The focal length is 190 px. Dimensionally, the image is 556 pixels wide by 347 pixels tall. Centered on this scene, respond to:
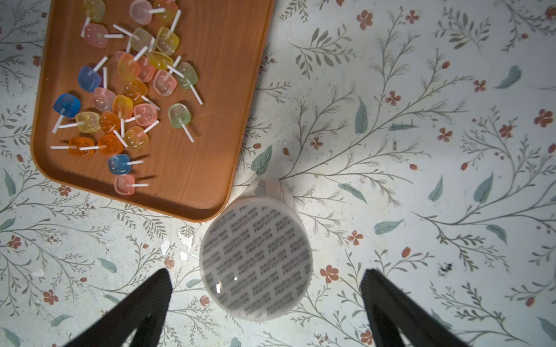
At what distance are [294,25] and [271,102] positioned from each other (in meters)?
0.076

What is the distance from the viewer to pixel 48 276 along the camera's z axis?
232 millimetres

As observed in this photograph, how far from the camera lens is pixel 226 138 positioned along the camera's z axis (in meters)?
0.207

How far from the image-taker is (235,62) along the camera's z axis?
0.202m

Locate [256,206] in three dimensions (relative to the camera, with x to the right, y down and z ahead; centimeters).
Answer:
(-0.6, 1.6, 9.2)

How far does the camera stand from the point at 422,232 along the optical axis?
204mm

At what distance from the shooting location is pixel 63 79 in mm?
213

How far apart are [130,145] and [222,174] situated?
102 millimetres

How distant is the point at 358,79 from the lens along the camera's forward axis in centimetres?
19.9

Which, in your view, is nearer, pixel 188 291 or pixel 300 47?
pixel 300 47

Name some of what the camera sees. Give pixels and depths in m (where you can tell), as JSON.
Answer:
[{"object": "clear plastic jar", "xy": [255, 258]}, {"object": "floral worktop", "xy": [422, 180], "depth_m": 0.201}]

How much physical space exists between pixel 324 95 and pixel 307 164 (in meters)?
0.069

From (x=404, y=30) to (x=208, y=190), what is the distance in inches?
9.95

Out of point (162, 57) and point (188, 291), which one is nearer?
point (162, 57)

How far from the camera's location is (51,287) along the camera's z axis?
233mm

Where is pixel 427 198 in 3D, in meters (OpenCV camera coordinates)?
(0.164, 0.027, 0.202)

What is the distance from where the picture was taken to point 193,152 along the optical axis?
210 millimetres
